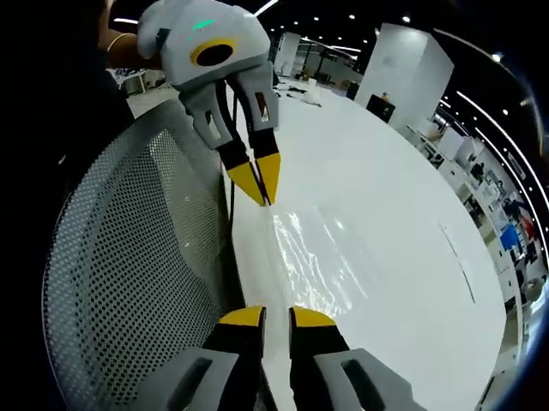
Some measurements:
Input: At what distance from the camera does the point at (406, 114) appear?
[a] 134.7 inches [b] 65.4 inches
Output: b
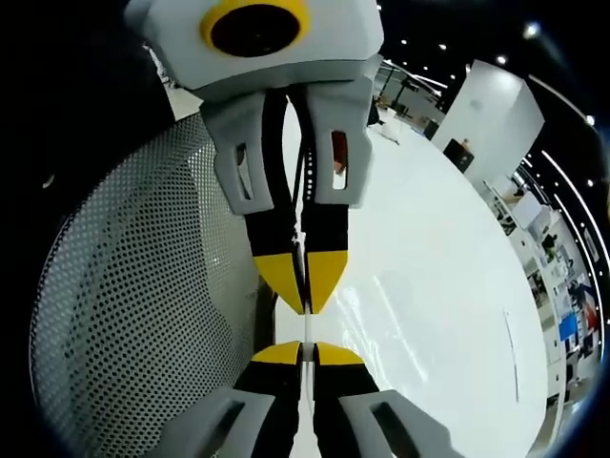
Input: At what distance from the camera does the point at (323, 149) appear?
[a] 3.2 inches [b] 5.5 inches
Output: a
